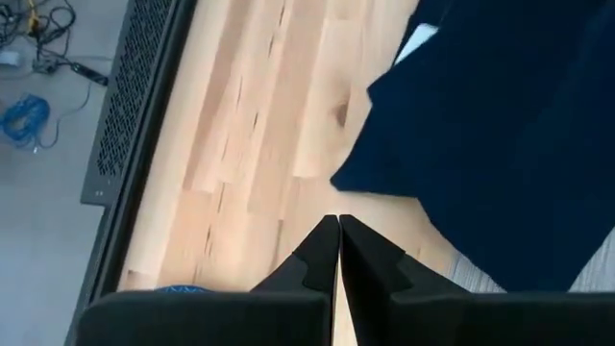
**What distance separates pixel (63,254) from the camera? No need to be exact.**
165 centimetres

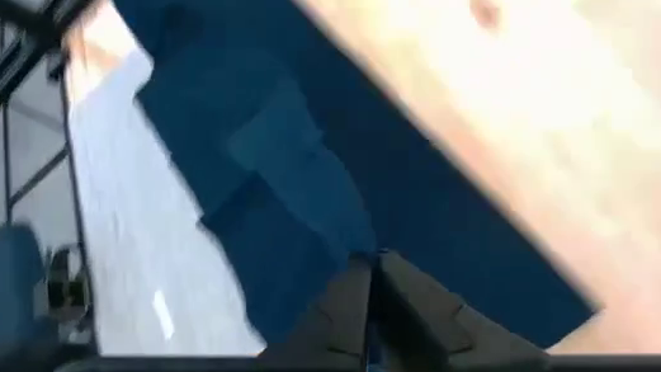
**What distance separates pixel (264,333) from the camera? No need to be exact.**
34 centimetres

